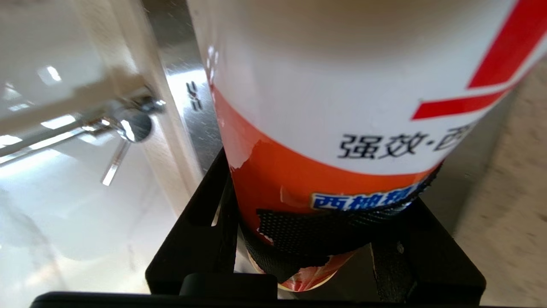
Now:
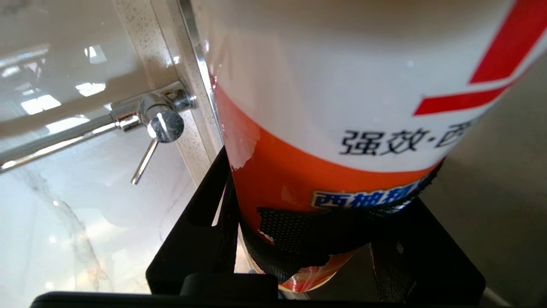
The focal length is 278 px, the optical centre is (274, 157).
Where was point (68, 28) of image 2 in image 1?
[33, 37]
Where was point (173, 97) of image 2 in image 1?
[141, 102]
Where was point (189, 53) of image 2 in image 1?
[156, 61]
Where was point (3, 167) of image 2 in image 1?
out of view
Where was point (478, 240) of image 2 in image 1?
hidden
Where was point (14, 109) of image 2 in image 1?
out of view
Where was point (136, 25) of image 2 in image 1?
[102, 36]
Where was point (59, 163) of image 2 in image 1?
[21, 172]
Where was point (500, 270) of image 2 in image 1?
hidden
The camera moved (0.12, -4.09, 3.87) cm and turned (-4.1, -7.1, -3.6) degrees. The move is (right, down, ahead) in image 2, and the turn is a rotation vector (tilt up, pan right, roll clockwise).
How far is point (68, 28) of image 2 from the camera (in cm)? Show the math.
In image 1: (33, 37)
Lens distortion: small
Without the rotation = (33, 37) rotated by (4.1, 7.1, 3.6) degrees = (89, 12)
Parallax in x = 89 − 68 = 21 px
Pixels from centre = 89 − 274 = -185 px
Depth = (focal length × move right − pixels from centre × move ahead) ÷ parallax = (278 × 0.12 − (-185) × 3.87) ÷ 21 = (33.36 − (-715.95)) ÷ 21 = 749.31 ÷ 21 = 35.7 cm
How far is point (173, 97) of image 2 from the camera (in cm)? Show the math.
In image 1: (141, 102)
Lens distortion: small
Without the rotation = (141, 102) rotated by (4.1, 7.1, 3.6) degrees = (183, 77)
Parallax in y = 77 − 97 = -20 px
Pixels from centre = 77 − 157 = -80 px
Depth = (focal length × move down − pixels from centre × move ahead) ÷ parallax = (278 × (-4.09) − (-80) × 3.87) ÷ (-20) = (-1137.02 − (-309.6)) ÷ (-20) = -827.42 ÷ (-20) = 41.4 cm
